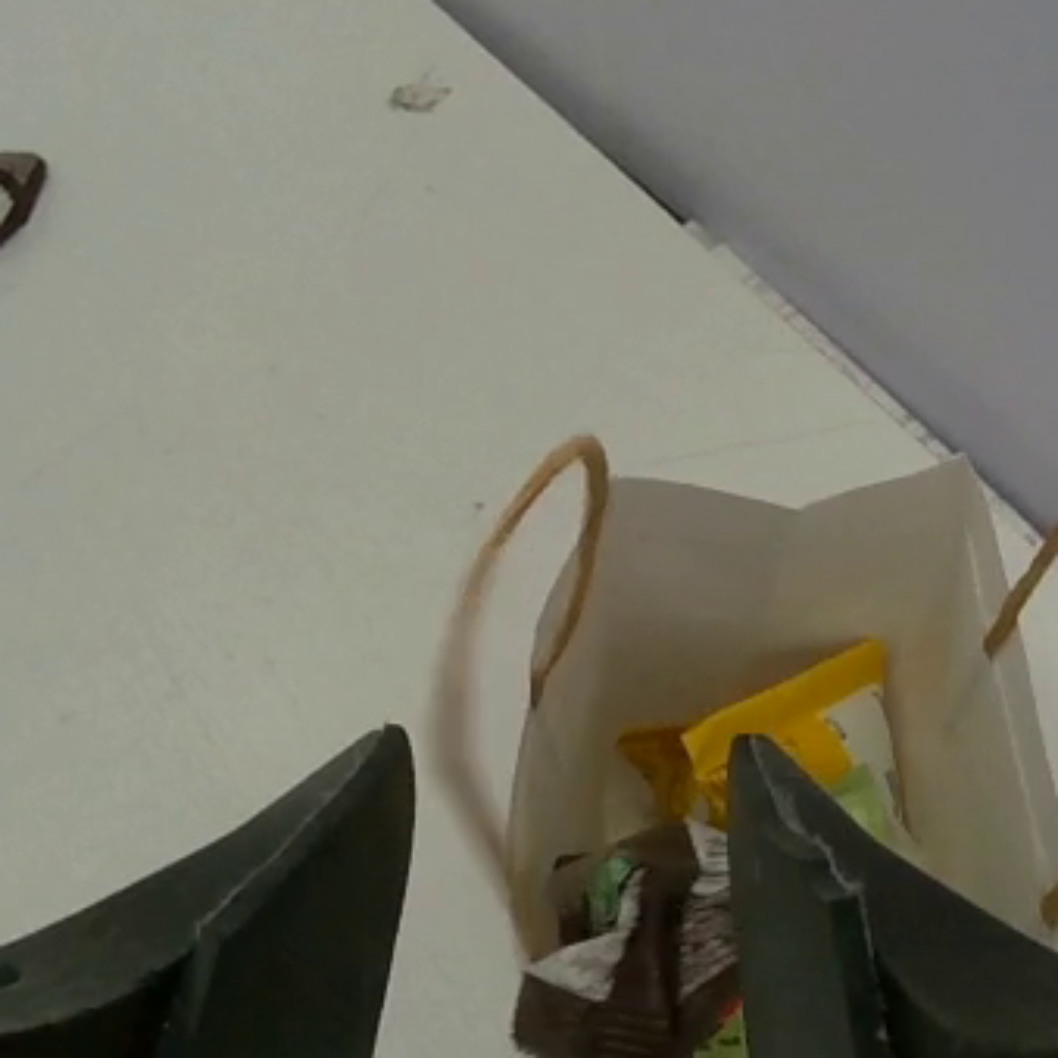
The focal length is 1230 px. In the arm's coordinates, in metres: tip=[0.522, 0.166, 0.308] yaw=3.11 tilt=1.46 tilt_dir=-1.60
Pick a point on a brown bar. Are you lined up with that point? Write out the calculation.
Brown bar: pixel (635, 1000)
Where the gripper would land if it went straight down: (582, 944)
Error right in the image ≈ 0.009 m
Error up in the image ≈ -0.011 m
Image right, in the arm's axes = (cos(yaw), sin(yaw)) = (cos(3.11), sin(3.11)) = (-1.000, 0.032)
Image up, in the arm's axes = (-sin(yaw), cos(yaw)) = (-0.032, -1.000)
Move = error right × image right + error up × image up = 0.009 × (-1.000, 0.032) + (-0.011) × (-0.032, -1.000) = (-0.009, 0.011) m
Goal = tip + move = (0.522, 0.166) + (-0.009, 0.011) = (0.513, 0.177) m
Length of the move = √((-0.009)² + 0.011²) = 0.014 m
Lined up (within 0.02 m)? 0.014 < 0.02, so yes
